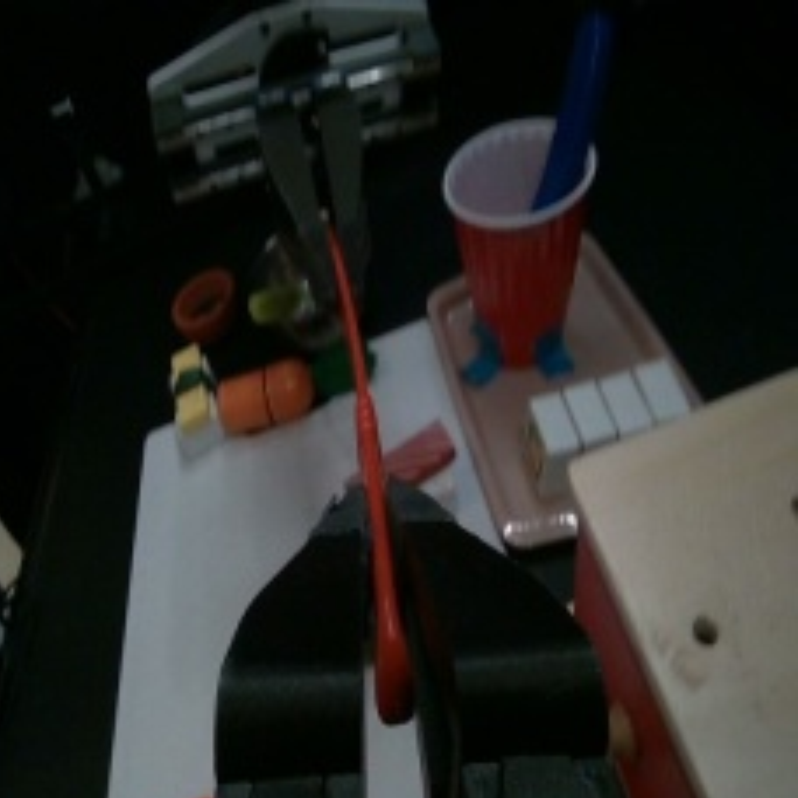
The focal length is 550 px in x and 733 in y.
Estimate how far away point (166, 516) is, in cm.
45.8
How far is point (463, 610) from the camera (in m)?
0.084
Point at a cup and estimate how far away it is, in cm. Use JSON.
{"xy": [519, 267], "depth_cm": 37.7}
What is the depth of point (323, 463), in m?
0.440
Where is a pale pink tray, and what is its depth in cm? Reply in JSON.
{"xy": [607, 330], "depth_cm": 43.8}
